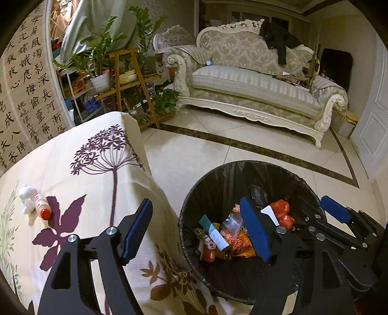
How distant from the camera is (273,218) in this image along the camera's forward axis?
252 millimetres

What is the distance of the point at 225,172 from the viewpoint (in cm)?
29.0

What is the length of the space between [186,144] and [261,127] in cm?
78.8

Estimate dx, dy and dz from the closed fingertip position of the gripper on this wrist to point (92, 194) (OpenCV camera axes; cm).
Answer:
(-12.8, 0.4, 1.9)

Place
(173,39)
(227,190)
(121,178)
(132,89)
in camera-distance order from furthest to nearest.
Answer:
1. (173,39)
2. (132,89)
3. (227,190)
4. (121,178)

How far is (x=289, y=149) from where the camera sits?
45.44 inches

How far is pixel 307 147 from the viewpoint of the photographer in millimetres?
1180

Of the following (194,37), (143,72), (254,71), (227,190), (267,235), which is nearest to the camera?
(267,235)

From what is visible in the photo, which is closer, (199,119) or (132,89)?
(132,89)

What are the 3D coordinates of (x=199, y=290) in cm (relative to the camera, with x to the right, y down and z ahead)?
(0.5, 18.6, 15.8)

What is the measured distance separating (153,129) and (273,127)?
3.953ft

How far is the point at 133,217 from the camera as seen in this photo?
3.47 inches

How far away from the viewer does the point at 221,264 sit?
23.0 centimetres

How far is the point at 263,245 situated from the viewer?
6.8 cm

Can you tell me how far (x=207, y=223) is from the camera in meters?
0.268

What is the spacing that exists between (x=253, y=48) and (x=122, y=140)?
1.872m

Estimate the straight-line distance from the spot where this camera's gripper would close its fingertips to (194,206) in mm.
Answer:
125

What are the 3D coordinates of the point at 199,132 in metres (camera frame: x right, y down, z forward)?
(0.032, -0.267, 1.285)

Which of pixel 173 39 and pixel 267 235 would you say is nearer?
pixel 267 235

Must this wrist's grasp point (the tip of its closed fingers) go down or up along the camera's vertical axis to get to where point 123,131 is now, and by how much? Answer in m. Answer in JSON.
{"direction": "up", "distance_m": 0.092}

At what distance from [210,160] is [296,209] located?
81.5 centimetres

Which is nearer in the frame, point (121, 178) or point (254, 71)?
point (121, 178)

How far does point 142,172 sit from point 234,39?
6.352 feet

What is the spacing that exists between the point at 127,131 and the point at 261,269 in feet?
1.193

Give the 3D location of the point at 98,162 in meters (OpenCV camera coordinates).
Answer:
(-0.144, -0.001, 0.186)

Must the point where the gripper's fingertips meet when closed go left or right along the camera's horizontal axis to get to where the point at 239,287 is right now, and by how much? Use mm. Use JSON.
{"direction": "right", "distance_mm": 66}

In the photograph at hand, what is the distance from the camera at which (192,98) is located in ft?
4.589
